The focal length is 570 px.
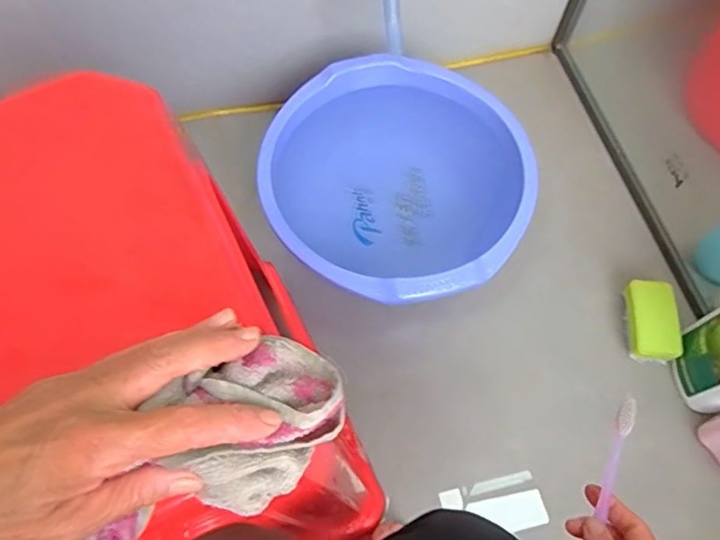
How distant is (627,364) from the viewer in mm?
777

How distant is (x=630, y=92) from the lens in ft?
3.19

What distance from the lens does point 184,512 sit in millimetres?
319

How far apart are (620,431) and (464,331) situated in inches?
15.23

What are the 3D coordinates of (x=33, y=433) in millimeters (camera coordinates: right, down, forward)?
(-133, 66, 227)

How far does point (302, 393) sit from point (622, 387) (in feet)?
2.01

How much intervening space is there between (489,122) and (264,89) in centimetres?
37.3

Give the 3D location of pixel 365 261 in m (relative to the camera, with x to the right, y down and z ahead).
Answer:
(0.007, -0.011, 0.801)

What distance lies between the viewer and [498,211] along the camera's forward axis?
2.642 ft

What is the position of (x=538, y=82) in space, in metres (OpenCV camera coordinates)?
(0.298, -0.315, 0.973)

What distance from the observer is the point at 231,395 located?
0.27 metres

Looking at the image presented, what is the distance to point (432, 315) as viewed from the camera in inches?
33.21

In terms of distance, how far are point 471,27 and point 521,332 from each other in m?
0.48

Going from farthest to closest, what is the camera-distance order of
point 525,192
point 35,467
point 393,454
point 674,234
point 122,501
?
point 674,234
point 393,454
point 525,192
point 122,501
point 35,467

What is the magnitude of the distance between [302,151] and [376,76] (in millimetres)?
143

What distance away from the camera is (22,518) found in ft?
0.72

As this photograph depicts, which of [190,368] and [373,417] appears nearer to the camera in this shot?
[190,368]

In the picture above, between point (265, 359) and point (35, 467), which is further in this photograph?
point (265, 359)

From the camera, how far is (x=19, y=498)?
21.5cm

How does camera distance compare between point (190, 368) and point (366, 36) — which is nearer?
point (190, 368)

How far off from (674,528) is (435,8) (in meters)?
0.76

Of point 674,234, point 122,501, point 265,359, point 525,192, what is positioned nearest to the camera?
point 122,501

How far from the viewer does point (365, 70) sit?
2.541 ft
